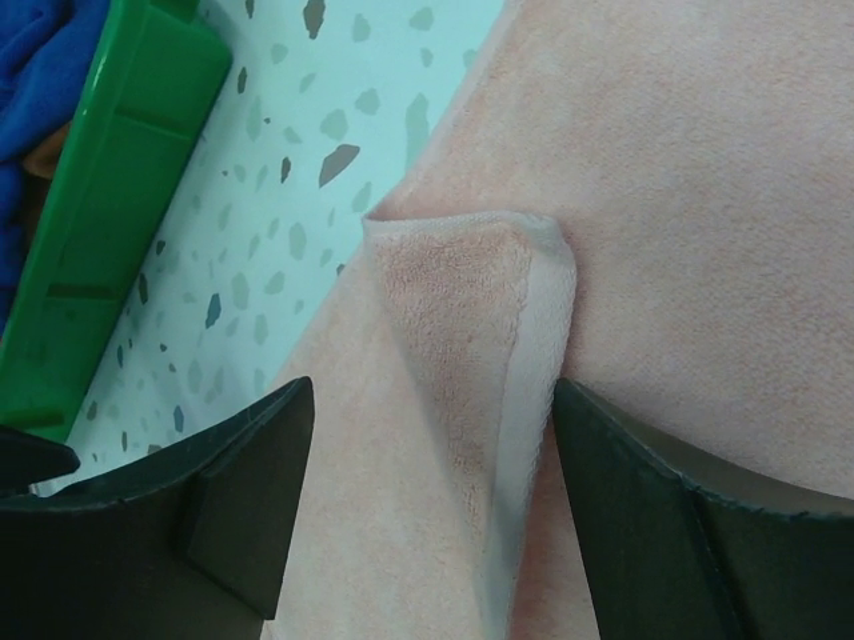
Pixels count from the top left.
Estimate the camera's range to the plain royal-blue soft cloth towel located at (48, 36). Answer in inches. around 11.2 inches
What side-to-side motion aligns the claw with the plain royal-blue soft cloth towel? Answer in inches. left: 8.3 inches
